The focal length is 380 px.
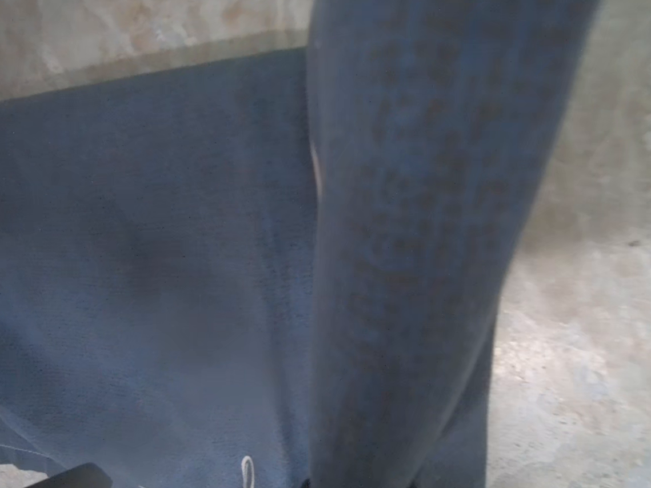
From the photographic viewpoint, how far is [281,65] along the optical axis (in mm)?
134

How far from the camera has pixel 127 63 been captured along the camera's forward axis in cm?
16.2

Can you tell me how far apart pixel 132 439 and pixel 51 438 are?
0.059 metres

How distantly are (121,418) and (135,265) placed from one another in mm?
90

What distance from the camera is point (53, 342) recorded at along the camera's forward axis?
21.0 centimetres

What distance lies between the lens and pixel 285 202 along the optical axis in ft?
0.463

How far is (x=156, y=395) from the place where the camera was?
0.194 m

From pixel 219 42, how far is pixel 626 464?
0.205 metres

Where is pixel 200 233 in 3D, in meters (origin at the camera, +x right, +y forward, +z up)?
(-0.048, 0.158, 0.003)

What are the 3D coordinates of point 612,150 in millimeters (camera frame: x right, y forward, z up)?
(83, 105, 25)

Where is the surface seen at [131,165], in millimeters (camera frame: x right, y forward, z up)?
(-78, 167, 29)

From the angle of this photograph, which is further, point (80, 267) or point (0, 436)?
point (0, 436)

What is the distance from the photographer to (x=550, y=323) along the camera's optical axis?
125 mm

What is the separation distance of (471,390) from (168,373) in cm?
13.6

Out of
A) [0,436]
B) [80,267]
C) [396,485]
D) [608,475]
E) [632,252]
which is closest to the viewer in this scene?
[396,485]

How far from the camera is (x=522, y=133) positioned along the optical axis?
0.350 ft

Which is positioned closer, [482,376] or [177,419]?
[482,376]

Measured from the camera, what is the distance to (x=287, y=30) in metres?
0.133

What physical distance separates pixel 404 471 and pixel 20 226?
20.9 centimetres

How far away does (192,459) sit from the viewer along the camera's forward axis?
0.206m

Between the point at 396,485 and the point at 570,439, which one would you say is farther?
the point at 570,439

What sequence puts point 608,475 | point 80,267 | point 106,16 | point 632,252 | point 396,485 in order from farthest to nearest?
1. point 80,267
2. point 106,16
3. point 608,475
4. point 632,252
5. point 396,485
